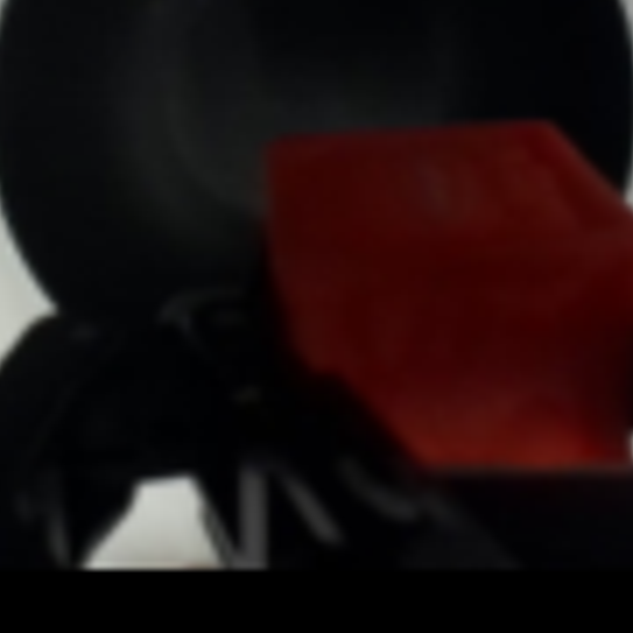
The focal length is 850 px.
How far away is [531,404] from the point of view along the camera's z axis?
0.416ft

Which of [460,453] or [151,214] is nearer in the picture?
[460,453]

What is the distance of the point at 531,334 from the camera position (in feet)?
0.40

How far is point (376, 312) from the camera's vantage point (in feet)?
0.38

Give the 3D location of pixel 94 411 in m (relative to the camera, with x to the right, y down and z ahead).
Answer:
(-0.027, 0.011, 0.108)

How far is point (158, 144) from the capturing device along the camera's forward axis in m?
0.28

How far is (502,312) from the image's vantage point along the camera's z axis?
4.70 inches

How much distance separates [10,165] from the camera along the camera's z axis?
233 millimetres

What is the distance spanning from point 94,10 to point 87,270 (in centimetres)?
7.9

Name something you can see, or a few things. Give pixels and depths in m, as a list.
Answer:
- red cube [460, 291]: 0.117 m
- black bowl [165, 80]: 0.275 m

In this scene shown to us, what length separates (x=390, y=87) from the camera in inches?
10.93

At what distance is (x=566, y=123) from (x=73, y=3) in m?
0.15

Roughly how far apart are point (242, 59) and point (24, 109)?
0.08m

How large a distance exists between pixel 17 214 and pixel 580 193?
16.4 cm

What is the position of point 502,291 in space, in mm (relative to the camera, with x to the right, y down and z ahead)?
(25, -4, 118)

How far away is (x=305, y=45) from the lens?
27.2 centimetres

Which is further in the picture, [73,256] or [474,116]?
[474,116]

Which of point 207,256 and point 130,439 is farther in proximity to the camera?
point 207,256
